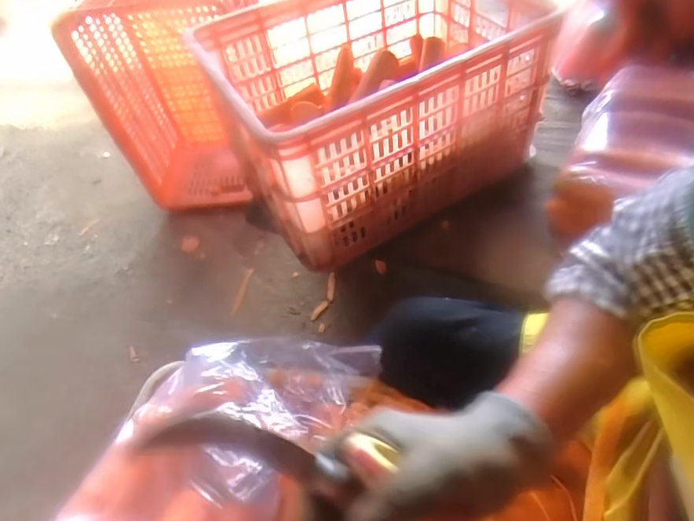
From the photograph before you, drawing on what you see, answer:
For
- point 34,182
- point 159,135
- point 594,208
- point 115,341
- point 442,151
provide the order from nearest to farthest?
point 594,208, point 442,151, point 115,341, point 159,135, point 34,182

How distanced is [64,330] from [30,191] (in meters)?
0.520

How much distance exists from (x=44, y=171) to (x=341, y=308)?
0.955 m

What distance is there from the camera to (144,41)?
3.579 feet

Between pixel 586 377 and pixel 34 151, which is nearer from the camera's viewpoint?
pixel 586 377

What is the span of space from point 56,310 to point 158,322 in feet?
0.768

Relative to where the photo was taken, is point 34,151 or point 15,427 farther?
point 34,151

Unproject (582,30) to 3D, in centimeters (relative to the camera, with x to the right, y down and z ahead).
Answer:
(45.3, -44.1, 86.9)

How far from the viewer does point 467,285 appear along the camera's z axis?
109.0 cm

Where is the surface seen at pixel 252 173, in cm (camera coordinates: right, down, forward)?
(-15.6, -14.6, 80.5)

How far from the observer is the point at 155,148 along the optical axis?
46.44 inches

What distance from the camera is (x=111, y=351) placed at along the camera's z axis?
102.0cm

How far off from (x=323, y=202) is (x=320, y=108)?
0.936ft

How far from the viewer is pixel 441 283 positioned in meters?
1.068

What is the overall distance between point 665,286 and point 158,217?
1.121 metres

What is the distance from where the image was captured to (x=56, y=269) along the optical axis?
116.0cm

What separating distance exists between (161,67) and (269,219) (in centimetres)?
59.0

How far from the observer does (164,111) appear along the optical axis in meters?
1.258

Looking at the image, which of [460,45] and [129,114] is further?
[129,114]

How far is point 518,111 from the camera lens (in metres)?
0.751

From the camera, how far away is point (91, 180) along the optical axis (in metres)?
1.334

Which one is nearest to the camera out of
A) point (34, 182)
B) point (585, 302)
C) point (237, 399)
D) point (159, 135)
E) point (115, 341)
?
point (585, 302)

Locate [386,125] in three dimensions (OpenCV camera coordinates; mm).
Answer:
(54, -179, 624)
